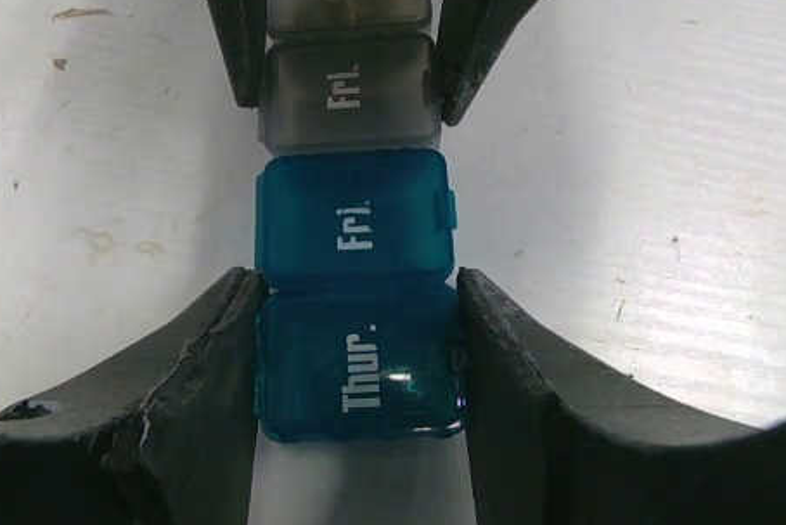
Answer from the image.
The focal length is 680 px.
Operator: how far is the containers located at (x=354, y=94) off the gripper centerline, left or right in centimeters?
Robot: left by 0.2
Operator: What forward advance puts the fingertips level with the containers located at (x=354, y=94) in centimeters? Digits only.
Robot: 2.7
